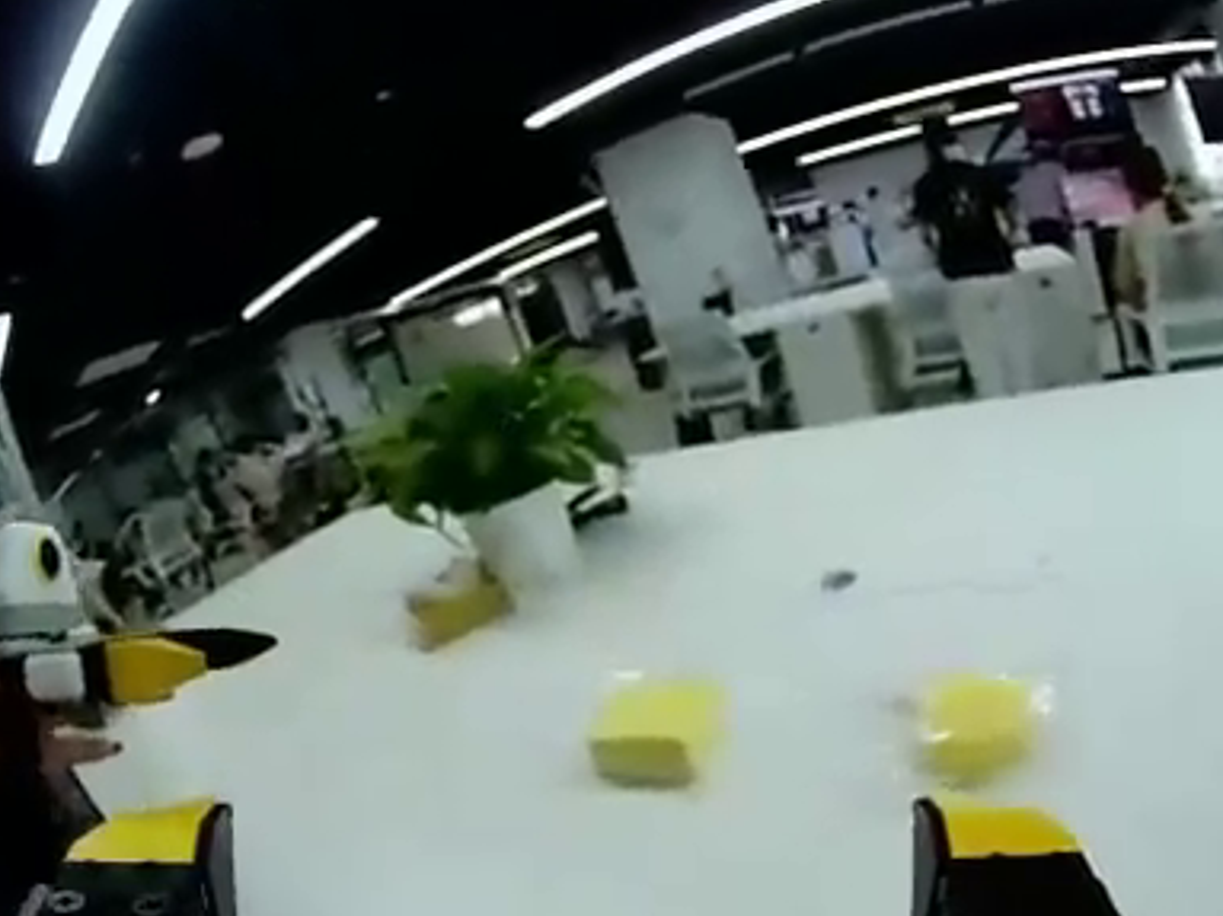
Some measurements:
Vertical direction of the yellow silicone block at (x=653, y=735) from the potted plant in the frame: down
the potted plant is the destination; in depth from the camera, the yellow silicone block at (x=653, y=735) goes farther
